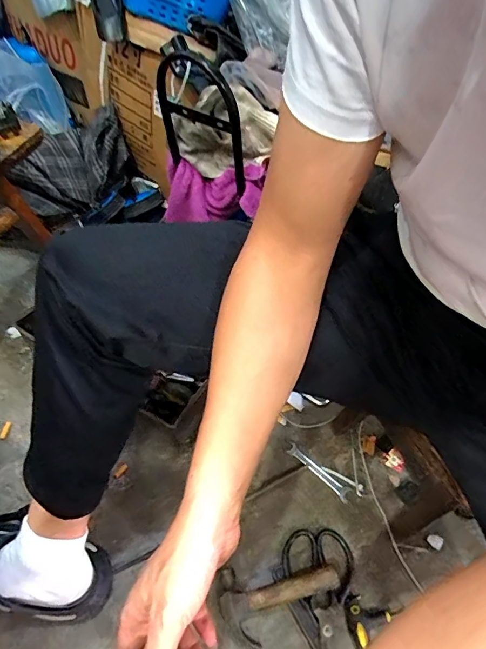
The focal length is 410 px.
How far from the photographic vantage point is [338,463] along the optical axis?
2.440ft

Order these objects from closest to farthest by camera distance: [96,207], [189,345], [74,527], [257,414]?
[257,414]
[189,345]
[74,527]
[96,207]

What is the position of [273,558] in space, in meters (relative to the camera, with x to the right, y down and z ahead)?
(0.049, 0.375, 0.657)

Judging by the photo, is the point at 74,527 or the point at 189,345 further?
the point at 74,527

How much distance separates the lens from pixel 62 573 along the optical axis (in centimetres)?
54.7

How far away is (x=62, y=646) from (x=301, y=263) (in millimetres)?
633

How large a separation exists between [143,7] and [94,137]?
29.4 cm

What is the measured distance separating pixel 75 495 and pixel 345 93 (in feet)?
1.689

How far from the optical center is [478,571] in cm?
27.3

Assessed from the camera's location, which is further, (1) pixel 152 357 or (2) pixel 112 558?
(2) pixel 112 558

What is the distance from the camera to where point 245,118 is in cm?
61.8

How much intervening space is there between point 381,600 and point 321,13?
731 mm

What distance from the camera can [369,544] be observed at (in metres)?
0.671

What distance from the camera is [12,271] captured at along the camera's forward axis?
0.941 metres

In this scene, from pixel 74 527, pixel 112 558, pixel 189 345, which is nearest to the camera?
pixel 189 345

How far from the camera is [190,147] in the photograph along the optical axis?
24.78 inches

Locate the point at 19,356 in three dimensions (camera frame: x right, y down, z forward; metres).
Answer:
(-0.450, 0.065, 0.828)

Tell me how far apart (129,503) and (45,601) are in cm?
17.8

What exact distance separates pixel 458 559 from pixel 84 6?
1.224 metres

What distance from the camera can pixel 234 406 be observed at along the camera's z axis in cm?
34.7

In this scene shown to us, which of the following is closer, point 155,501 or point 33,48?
point 155,501

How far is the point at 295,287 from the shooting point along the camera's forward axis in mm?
357

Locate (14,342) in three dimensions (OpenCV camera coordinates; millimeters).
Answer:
(-468, 36, 843)
